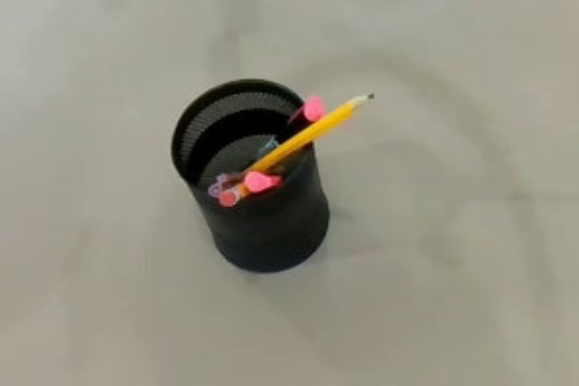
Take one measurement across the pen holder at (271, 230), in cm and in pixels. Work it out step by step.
Real size ≈ 12.4 cm
Edges: (225, 83), (272, 270)
Size in the image = √((272 − 225)² + (270 − 83)²) = 193 px
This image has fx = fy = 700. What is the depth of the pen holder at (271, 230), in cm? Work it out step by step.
Depth = focal length × real size / size in the image = 700 × 12.4 / 193 = 45.0 cm
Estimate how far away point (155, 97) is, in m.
0.534
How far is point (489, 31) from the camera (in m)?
0.517
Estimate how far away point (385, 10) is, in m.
0.537
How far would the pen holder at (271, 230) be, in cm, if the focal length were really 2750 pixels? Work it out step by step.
Depth = focal length × real size / size in the image = 2750 × 12.4 / 193 = 176.7 cm
